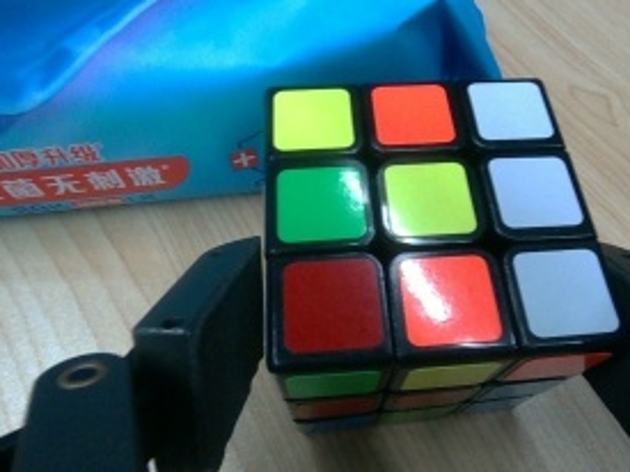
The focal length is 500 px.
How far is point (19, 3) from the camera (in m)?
0.10
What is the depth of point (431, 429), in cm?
12.1
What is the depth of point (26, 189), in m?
0.12
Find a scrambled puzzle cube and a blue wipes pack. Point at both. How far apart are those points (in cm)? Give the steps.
Scrambled puzzle cube: at (431, 223), depth ≈ 7.4 cm
Blue wipes pack: at (111, 90), depth ≈ 10.2 cm
Offset in the image plane ≈ 6.9 cm
Depth offset = 10.2 - 7.4 = 2.8 cm
Total distance = sqrt(offset in the image plane^2 + depth offset^2) = sqrt(6.9^2 + 2.8^2) = 7.4 cm
